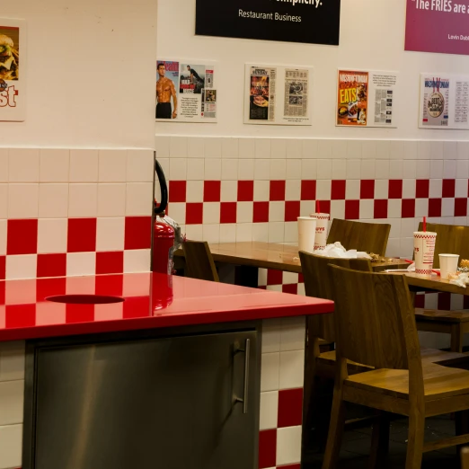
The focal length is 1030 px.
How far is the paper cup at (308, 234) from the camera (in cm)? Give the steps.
Edge pixels: (307, 216), (306, 252)
Physical size ≈ 17.6 cm
Apparent size = √((307 - 306)² + (252 - 216)²) = 36 px
Distance from the camera = focal length · physical size / apparent size = 1030 · 17.6 / 36 = 503.6 cm
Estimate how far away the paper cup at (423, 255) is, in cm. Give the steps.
Edge pixels: (425, 231), (425, 274)
Physical size ≈ 19.3 cm
Apparent size = 274 - 231 = 43 px
Distance from the camera = focal length · physical size / apparent size = 1030 · 19.3 / 43 = 462.3 cm
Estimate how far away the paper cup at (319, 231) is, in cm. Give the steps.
Edge pixels: (318, 212), (322, 248)
Physical size ≈ 18.3 cm
Apparent size = √((322 - 318)² + (248 - 212)²) = 36 px
Distance from the camera = focal length · physical size / apparent size = 1030 · 18.3 / 36 = 523.6 cm
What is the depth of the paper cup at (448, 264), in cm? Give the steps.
Edge pixels: (447, 253), (447, 279)
Physical size ≈ 11.1 cm
Apparent size = 279 - 253 = 26 px
Distance from the camera = focal length · physical size / apparent size = 1030 · 11.1 / 26 = 439.7 cm
